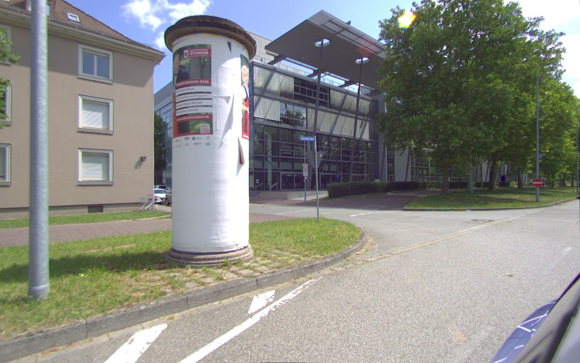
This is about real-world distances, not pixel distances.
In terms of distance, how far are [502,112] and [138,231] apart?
2557 cm

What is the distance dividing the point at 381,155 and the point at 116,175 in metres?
46.9

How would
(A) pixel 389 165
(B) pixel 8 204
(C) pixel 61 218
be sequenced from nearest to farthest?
1. (C) pixel 61 218
2. (B) pixel 8 204
3. (A) pixel 389 165

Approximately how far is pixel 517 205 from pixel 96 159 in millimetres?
25107

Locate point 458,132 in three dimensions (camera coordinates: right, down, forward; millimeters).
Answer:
(12150, -3067, 21194)

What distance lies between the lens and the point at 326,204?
24.9m

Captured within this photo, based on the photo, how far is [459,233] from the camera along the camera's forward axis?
28.6 ft

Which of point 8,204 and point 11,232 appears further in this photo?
point 8,204

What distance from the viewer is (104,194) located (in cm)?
1811

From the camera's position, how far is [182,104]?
5.07 meters

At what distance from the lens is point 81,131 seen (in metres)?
17.4

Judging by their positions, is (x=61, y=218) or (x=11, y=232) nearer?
(x=11, y=232)

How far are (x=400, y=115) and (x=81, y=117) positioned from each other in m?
23.6

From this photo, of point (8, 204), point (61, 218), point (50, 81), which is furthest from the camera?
point (8, 204)

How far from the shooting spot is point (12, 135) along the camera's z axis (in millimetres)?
15511

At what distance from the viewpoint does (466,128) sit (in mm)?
21480

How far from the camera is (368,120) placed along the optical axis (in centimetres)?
5405

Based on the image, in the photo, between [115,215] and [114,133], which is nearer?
[115,215]

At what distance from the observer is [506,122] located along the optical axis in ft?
74.7

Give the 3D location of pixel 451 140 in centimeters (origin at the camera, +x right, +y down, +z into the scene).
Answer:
(1157, -250, 2101)

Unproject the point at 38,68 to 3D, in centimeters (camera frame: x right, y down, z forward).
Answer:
(-283, -121, 343)

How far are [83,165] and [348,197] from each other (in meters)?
21.4

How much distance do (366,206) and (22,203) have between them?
2031 cm
